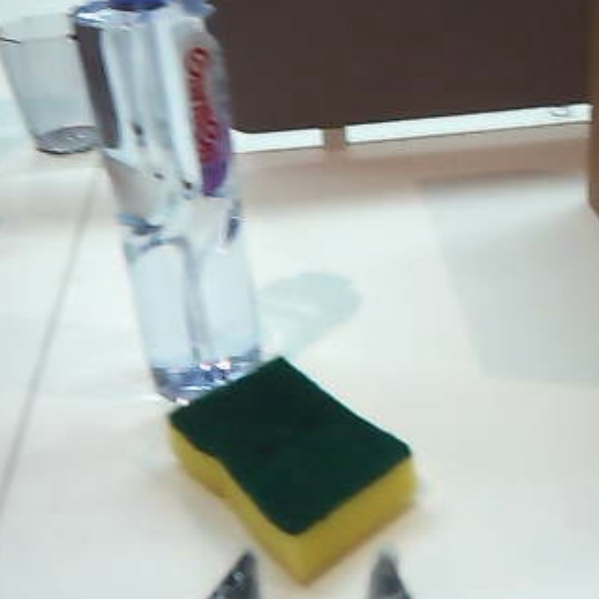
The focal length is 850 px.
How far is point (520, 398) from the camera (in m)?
0.46
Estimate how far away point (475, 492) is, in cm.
40.3
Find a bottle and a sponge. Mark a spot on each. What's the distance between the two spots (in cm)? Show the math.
Bottle: at (149, 53), depth ≈ 36.9 cm
Sponge: at (304, 469), depth ≈ 37.8 cm
Offset in the image plane ≈ 19.3 cm
Depth offset = 37.8 - 36.9 = 0.9 cm
Total distance = √(offset in the image plane² + depth offset²) = √(19.3² + 0.9²) = 19.3 cm
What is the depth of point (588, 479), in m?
0.41
